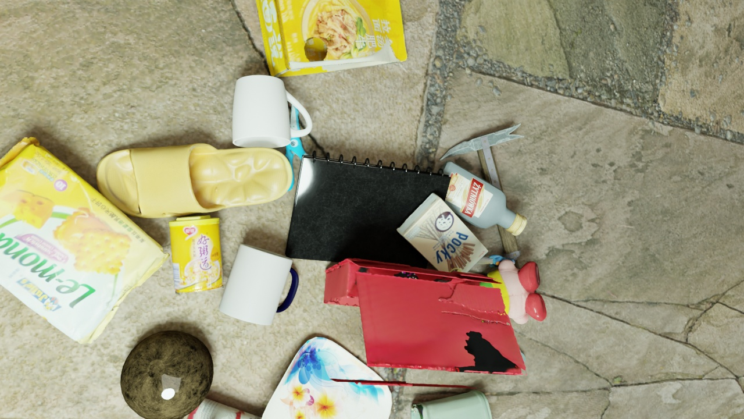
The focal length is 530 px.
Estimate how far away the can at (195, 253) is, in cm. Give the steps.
Endpoints: (193, 215), (198, 291)
Physical size ≈ 10.6 cm
Size in the image = sqrt((198 - 193)^2 + (291 - 215)^2) = 76 px
Depth = focal length * physical size / size in the image = 530 * 10.6 / 76 = 73.9 cm
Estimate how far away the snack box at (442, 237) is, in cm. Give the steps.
Endpoints: (415, 209), (472, 267)
Physical size ≈ 12.8 cm
Size in the image = sqrt((472 - 415)^2 + (267 - 209)^2) = 81 px
Depth = focal length * physical size / size in the image = 530 * 12.8 / 81 = 83.8 cm
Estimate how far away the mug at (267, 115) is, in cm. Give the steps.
Endpoints: (232, 120), (312, 120)
Physical size ≈ 11.4 cm
Size in the image = 312 - 232 = 80 px
Depth = focal length * physical size / size in the image = 530 * 11.4 / 80 = 75.5 cm
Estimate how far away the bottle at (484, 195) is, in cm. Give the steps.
Endpoints: (443, 172), (526, 225)
Physical size ≈ 16.0 cm
Size in the image = sqrt((526 - 443)^2 + (225 - 172)^2) = 98 px
Depth = focal length * physical size / size in the image = 530 * 16.0 / 98 = 86.5 cm
